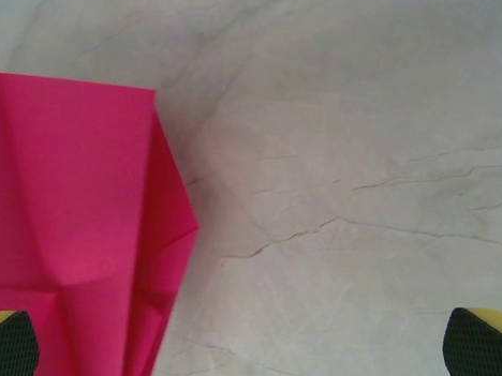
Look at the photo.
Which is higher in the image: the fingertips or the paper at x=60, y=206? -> the paper at x=60, y=206
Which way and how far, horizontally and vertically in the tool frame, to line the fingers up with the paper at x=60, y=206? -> 3.0 inches left and 0.8 inches down
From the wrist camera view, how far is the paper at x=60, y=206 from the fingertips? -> 4.7 inches
